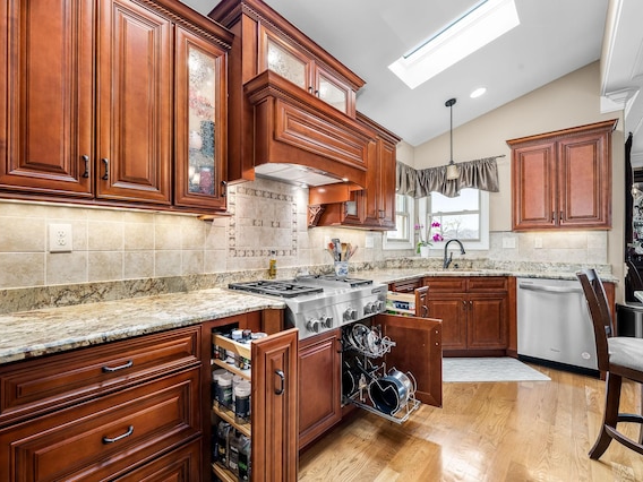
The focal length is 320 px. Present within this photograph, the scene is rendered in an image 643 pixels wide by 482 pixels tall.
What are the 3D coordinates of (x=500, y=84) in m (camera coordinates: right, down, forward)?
(1.91, -1.67, 3.50)

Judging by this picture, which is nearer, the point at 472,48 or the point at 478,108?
the point at 472,48

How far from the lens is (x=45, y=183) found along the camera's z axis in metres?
1.21

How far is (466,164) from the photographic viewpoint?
13.2ft

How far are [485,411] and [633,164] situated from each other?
553 cm

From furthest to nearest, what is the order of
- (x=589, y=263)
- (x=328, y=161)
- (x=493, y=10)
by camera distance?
(x=589, y=263) → (x=493, y=10) → (x=328, y=161)

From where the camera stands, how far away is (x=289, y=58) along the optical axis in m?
2.11

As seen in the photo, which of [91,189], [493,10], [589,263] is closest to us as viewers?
[91,189]

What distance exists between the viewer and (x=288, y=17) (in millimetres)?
2188

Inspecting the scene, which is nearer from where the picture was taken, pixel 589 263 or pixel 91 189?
pixel 91 189

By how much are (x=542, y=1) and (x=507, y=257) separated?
8.12ft

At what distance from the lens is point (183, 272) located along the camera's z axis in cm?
192

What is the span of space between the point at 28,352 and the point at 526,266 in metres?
4.24

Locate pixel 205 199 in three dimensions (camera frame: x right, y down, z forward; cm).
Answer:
(-63, -22, 176)

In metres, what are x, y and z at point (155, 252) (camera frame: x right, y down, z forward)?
(-0.93, 0.07, 1.80)

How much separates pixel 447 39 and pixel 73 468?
3790mm

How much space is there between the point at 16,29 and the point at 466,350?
13.0ft

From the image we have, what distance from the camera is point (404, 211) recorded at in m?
4.33

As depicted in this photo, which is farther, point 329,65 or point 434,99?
point 434,99

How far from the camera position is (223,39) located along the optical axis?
71.9 inches

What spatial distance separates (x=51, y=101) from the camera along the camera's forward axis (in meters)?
1.23

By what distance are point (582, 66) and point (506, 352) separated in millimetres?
3122

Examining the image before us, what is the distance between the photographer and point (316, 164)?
2.08 metres
